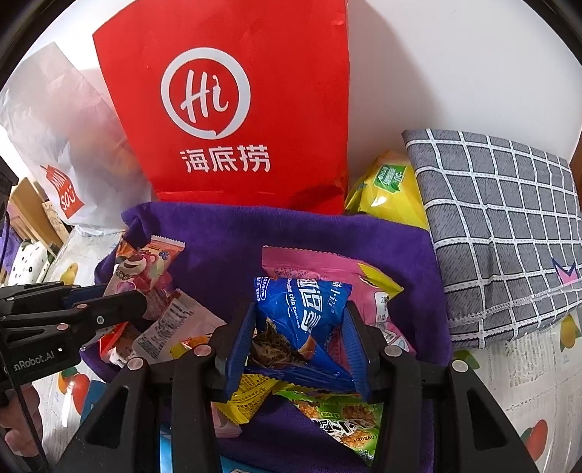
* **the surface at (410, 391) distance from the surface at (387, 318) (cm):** 8.3
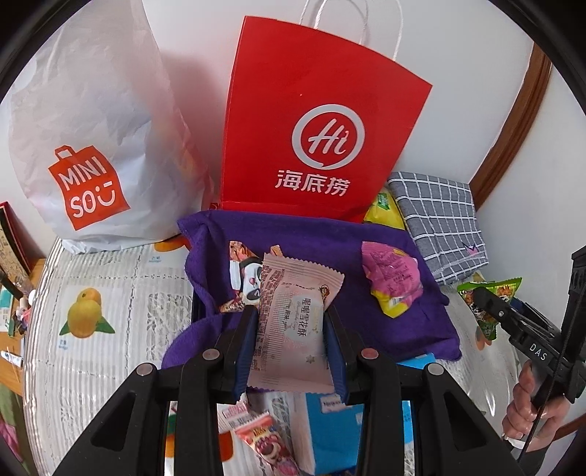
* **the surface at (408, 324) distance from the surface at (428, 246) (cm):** 14.6
